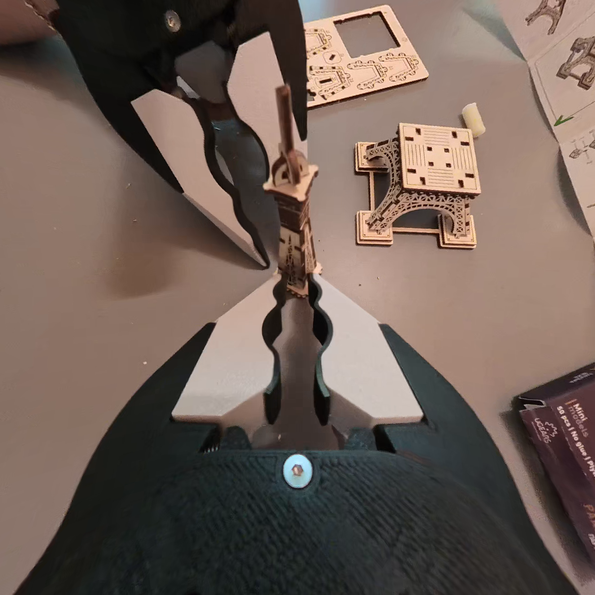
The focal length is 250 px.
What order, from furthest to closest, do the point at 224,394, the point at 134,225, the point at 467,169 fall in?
the point at 134,225 > the point at 467,169 > the point at 224,394

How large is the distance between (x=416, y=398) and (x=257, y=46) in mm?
145

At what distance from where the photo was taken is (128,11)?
0.094 m

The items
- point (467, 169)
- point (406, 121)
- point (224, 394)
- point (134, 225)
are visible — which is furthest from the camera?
point (406, 121)

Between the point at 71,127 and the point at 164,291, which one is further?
the point at 71,127

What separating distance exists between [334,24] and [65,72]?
0.237 m

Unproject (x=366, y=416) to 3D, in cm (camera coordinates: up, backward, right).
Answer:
(-3.0, -6.4, 1.8)

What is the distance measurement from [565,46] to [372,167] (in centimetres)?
18.6

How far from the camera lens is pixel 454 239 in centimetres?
17.4

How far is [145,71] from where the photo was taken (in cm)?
10.9

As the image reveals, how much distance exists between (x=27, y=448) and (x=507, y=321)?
12.03 inches

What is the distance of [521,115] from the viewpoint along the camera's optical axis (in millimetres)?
207

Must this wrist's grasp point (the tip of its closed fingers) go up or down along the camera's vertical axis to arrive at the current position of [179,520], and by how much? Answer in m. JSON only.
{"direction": "down", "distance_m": 0.053}

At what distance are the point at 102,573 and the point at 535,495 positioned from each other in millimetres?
209

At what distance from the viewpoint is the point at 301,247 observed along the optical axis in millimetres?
120

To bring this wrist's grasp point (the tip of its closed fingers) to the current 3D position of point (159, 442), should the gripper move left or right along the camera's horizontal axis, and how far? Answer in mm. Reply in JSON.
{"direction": "left", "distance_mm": 32}

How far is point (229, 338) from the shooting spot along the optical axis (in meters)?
0.087

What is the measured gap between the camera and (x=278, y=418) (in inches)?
5.93

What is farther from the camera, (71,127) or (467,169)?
(71,127)

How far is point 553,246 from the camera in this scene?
0.590 ft

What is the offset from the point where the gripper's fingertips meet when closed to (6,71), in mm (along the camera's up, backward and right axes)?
(175, -57, -244)

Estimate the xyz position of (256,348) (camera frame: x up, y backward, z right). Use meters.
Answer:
(-0.017, -0.083, -0.014)

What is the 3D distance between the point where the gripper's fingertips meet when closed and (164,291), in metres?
0.091

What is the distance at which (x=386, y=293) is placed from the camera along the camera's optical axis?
0.559 ft

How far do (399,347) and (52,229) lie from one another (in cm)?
23.7

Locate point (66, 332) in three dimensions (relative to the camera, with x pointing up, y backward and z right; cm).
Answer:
(-2.3, -16.0, -14.8)

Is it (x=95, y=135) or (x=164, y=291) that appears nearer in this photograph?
(x=164, y=291)
